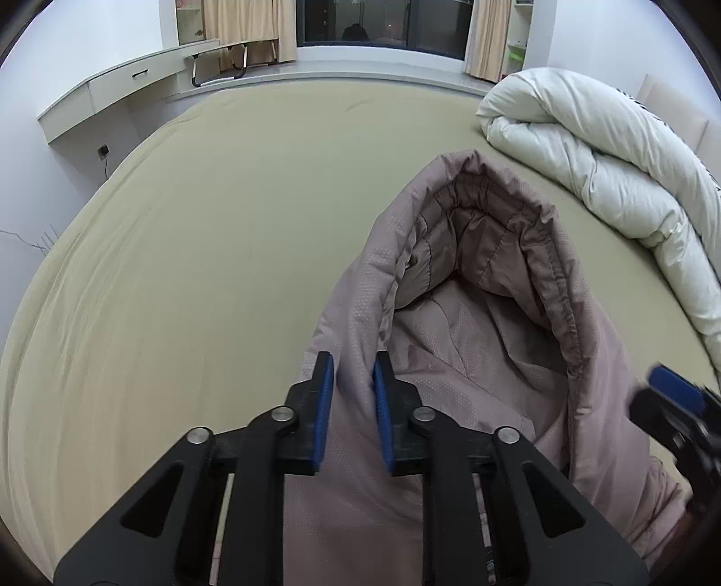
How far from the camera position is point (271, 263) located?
193 mm

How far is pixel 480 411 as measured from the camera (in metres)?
0.144

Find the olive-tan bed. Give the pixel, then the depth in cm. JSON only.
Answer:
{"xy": [203, 248], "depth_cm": 19.9}

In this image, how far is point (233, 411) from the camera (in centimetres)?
12.9

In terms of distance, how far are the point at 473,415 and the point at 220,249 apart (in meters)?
0.214

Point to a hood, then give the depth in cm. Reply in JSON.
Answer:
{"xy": [473, 289], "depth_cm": 19.3}

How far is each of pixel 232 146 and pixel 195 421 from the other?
1.141 ft

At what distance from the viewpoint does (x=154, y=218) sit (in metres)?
0.221

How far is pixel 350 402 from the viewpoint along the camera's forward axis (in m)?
0.099

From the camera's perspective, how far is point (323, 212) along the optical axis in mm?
232

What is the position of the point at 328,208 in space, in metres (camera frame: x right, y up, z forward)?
(-0.024, 0.074, 0.235)

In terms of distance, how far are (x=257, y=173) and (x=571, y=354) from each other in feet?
1.072

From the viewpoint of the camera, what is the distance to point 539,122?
314 millimetres

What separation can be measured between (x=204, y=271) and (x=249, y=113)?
15.81 inches

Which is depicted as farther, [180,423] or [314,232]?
[314,232]

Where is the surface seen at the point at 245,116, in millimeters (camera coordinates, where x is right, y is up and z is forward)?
(-199, 320, 399)

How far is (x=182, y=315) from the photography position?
0.528ft

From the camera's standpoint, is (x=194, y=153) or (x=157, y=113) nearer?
(x=194, y=153)

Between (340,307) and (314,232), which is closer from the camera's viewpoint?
(340,307)

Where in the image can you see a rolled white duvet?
(609, 171)
